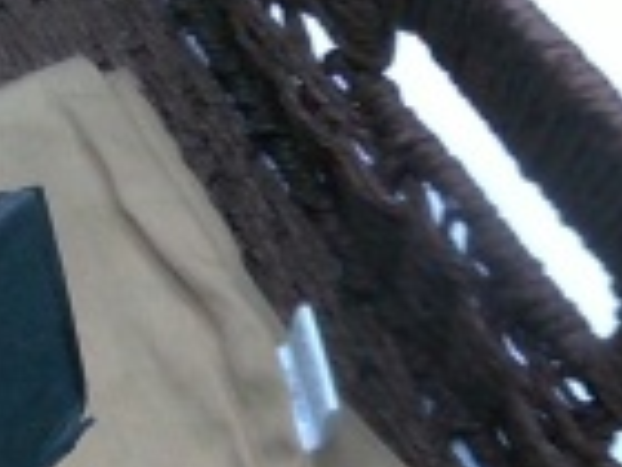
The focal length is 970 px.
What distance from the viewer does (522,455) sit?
0.21m

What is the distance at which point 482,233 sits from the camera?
0.643 ft

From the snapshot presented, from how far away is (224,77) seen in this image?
0.29 m

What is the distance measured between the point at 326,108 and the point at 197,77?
7.6 cm

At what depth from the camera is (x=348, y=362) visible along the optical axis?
0.24m

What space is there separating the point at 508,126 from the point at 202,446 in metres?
0.09

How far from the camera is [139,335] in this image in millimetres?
223

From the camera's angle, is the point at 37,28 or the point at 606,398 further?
the point at 37,28

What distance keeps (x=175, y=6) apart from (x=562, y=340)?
17.2 cm

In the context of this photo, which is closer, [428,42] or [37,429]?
[37,429]

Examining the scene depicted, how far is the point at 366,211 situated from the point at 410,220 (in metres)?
0.03

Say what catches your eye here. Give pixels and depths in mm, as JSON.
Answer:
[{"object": "small pale tag", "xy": [299, 375], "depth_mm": 204}]

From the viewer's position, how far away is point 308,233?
263mm

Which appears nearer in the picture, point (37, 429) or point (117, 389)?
point (37, 429)

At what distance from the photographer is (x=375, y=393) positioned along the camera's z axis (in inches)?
9.33

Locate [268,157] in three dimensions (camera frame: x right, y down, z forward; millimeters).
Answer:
(-11, -21, 278)

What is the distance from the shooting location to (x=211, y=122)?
11.05 inches

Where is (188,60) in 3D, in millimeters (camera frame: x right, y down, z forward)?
(-34, -50, 293)
